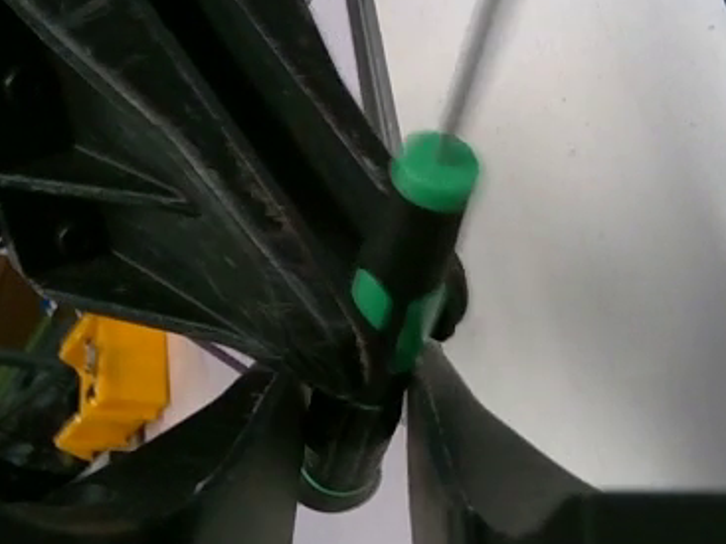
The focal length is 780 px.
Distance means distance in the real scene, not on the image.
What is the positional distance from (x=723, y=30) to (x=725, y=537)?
1.229 feet

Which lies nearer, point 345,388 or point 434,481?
point 434,481

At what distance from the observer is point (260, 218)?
0.110m

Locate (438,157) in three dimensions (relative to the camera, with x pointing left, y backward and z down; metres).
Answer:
(-0.009, -0.089, -0.013)

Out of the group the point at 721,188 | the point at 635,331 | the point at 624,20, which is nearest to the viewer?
the point at 721,188

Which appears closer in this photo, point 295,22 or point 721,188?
point 295,22

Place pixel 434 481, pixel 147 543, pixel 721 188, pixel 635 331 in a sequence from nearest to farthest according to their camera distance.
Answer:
1. pixel 147 543
2. pixel 434 481
3. pixel 721 188
4. pixel 635 331

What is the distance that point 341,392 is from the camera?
0.116 m

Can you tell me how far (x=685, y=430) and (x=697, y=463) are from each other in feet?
0.049

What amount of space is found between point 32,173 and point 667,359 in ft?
0.947

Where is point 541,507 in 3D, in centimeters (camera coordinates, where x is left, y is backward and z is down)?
(-1.6, -6.9, 2.1)

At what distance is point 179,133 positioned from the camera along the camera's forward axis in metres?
0.112

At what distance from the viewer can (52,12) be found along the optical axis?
0.368 ft

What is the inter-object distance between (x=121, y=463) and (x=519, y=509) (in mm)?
44

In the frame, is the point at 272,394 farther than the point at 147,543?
Yes

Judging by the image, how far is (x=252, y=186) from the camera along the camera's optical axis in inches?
4.38

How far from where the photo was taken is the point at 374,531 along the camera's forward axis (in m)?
0.494

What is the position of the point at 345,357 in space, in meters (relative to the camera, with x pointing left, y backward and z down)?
(0.002, -0.110, 0.012)

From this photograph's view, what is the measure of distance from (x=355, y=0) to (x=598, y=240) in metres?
0.389

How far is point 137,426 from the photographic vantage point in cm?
87.0

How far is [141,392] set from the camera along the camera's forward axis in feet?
2.751

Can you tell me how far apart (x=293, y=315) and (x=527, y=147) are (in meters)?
0.363

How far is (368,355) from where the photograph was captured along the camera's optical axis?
110 mm
